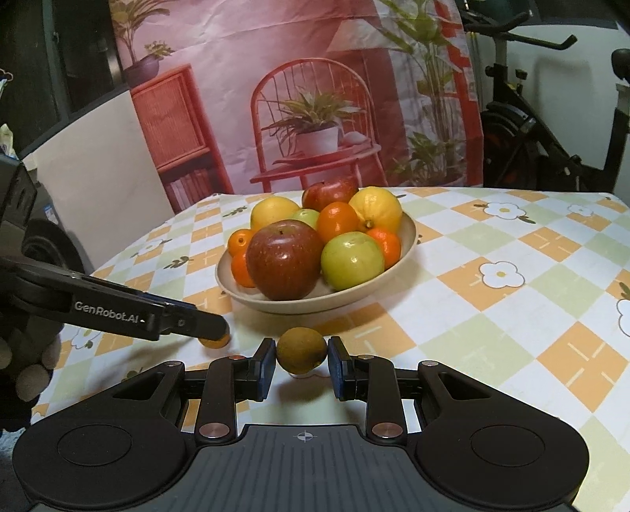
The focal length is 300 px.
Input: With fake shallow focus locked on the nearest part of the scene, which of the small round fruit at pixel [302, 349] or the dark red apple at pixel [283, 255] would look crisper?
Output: the small round fruit
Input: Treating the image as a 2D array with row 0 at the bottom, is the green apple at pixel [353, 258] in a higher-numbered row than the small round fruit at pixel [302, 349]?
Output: yes
